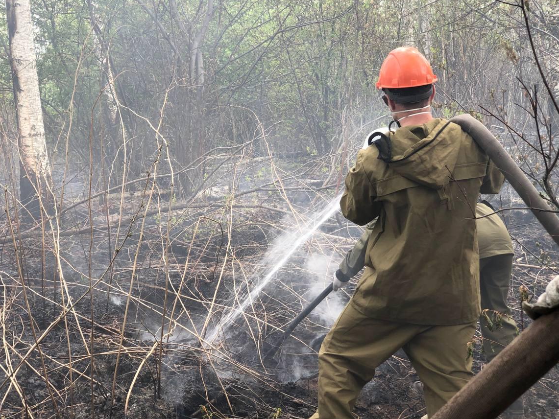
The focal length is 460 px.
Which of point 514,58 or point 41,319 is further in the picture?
point 41,319

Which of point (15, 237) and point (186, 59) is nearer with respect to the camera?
point (15, 237)

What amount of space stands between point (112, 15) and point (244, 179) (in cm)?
392

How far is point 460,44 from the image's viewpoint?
6131 millimetres

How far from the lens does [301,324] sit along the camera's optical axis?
3.92m

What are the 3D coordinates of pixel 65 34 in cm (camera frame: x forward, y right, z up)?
(873, -404, 329)

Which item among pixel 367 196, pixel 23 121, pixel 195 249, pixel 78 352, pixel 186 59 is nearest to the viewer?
pixel 367 196

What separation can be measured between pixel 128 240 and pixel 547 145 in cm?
559

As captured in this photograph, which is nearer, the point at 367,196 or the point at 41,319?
the point at 367,196

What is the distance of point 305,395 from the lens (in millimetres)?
3176

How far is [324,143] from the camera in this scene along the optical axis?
354 inches

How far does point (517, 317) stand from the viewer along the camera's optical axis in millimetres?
3733

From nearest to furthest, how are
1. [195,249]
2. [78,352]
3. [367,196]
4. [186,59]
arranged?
[367,196] → [78,352] → [195,249] → [186,59]

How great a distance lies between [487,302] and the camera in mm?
2767

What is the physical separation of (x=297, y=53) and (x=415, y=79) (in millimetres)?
7378

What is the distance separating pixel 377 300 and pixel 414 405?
54.2 inches

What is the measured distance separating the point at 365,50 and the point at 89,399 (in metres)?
6.89

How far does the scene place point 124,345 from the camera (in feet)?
11.3

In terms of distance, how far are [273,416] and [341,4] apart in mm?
7477

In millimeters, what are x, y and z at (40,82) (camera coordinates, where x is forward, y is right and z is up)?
(8769, -4532, 2404)

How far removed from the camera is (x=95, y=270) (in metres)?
4.95

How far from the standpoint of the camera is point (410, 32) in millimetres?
7636

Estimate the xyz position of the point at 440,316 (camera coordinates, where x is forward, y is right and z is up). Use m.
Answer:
(2.06, 0.71, -0.47)
